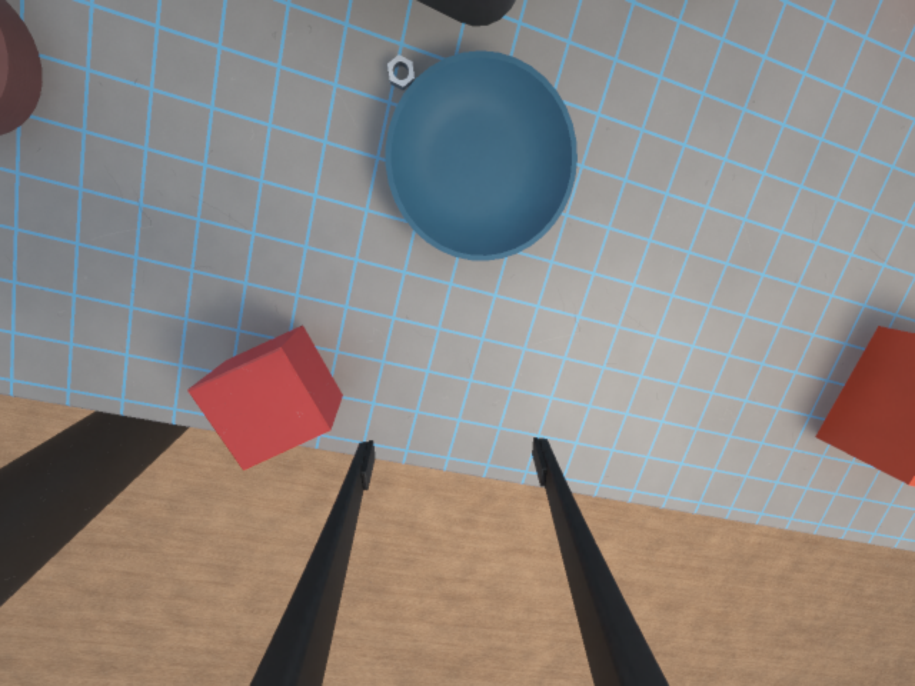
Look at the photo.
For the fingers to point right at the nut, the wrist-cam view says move up.
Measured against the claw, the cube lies left.
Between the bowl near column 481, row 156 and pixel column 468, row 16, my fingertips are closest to the bowl.
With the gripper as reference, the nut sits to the left.
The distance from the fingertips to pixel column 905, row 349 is 33.4 cm.
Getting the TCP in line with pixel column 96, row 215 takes 18.9 cm to the left and 6.0 cm up.
